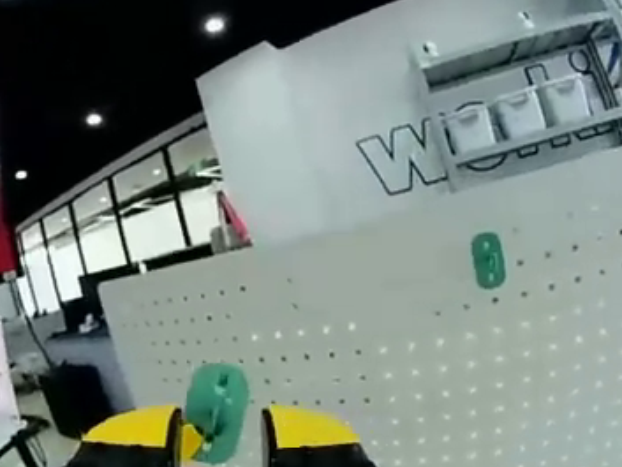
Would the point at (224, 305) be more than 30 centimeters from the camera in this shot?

yep

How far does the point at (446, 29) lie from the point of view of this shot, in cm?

233.3 centimeters

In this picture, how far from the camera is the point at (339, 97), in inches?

106.0 inches

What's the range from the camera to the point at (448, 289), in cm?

29.1 centimeters

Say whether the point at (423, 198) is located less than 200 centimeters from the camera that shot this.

nope

